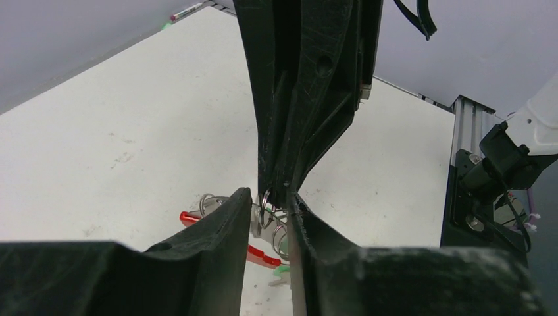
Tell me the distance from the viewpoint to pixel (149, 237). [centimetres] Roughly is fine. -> About 37 cm.
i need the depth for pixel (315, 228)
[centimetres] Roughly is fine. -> About 9 cm.
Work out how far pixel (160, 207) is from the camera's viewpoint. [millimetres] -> About 400 mm.
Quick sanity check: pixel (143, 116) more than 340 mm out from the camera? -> Yes.
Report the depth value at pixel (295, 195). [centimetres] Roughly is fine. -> About 14 cm.
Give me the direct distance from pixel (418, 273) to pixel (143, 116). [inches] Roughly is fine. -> About 21 in.
